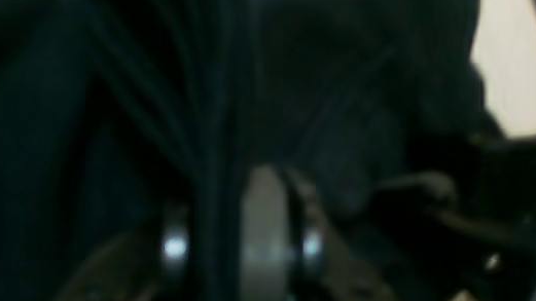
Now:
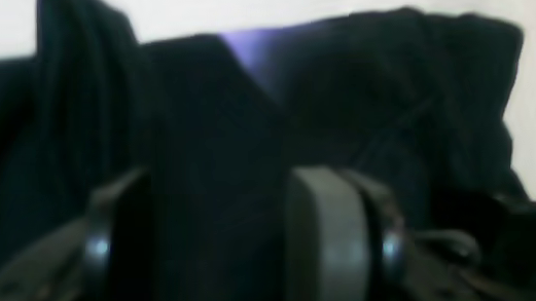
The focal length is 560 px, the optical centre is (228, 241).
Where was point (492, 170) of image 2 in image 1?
[465, 111]
